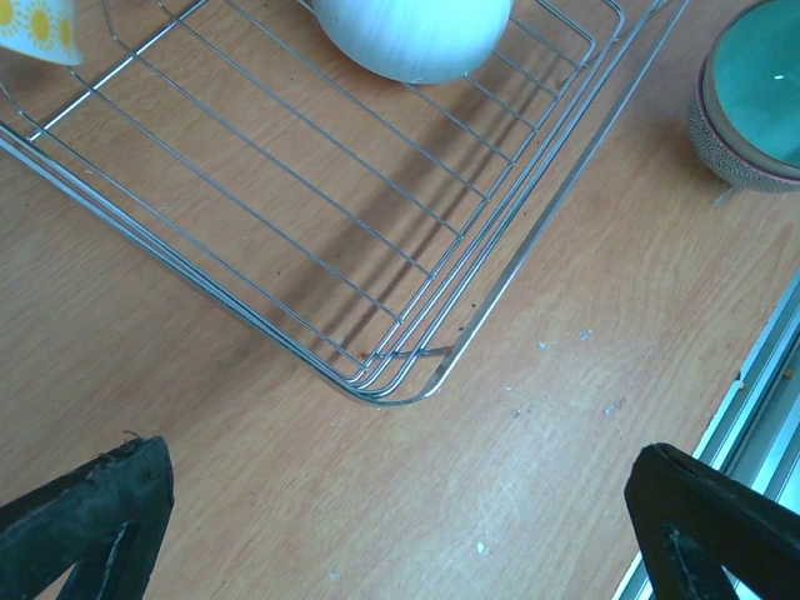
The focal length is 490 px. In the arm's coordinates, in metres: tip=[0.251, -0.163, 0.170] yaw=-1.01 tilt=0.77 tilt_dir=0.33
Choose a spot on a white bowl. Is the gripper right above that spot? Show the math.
White bowl: at (413, 31)
Spot straight below the gripper: (330, 452)
Error right in the image: about 0.026 m
Error up in the image: about 0.208 m
Image right, in the arm's axes = (cos(yaw), sin(yaw)) = (cos(-1.01), sin(-1.01)) = (0.532, -0.847)
Image up, in the arm's axes = (-sin(yaw), cos(yaw)) = (0.847, 0.532)
Move = error right * image right + error up * image up = 0.026 * (0.532, -0.847) + 0.208 * (0.847, 0.532) = (0.190, 0.089) m
Target = tip + move = (0.251, -0.163) + (0.190, 0.089) = (0.441, -0.074) m
Length of the move = sqrt(0.190^2 + 0.089^2) = 0.210 m
Lined up (within 0.02 m)? 0.210 >= 0.02, so no
